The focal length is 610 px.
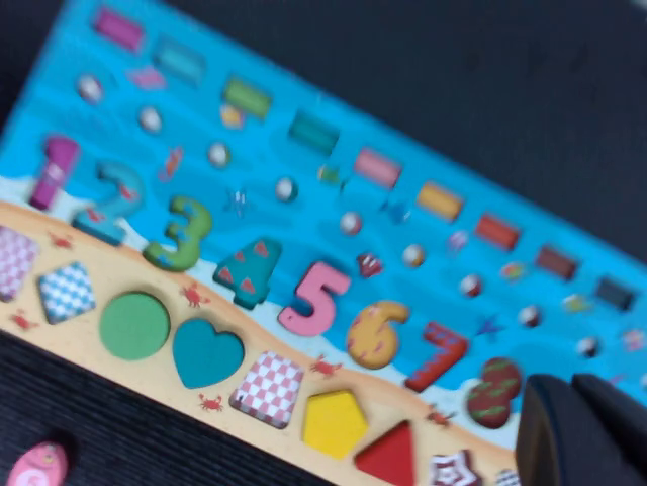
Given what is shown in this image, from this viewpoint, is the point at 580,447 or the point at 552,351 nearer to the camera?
the point at 580,447

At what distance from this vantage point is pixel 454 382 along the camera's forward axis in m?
0.340

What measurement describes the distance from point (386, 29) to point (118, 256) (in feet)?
0.625

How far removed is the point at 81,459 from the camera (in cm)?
31.6

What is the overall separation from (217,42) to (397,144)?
111mm

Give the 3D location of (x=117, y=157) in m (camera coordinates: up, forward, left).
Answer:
(0.048, 0.317, 0.102)

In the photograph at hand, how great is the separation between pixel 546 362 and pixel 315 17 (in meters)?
0.231

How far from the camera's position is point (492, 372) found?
13.49 inches

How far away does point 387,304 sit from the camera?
0.336 metres

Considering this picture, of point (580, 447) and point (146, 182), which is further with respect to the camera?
point (146, 182)

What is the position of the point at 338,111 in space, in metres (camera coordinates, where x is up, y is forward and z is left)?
(0.076, 0.334, -0.012)

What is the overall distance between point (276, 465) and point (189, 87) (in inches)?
8.12

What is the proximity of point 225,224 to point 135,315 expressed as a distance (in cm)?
6.6

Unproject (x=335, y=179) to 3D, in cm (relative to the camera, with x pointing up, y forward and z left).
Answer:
(3.9, 33.3, -1.1)

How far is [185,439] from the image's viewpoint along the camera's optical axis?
32.3 centimetres

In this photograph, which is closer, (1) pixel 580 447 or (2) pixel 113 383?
(1) pixel 580 447

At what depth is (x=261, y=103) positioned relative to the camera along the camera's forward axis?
1.078 feet

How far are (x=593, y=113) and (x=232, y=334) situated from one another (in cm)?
24.2

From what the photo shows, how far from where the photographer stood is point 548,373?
1.138 ft

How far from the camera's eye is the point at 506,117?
1.149ft

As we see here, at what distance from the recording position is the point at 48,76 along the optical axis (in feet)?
1.030
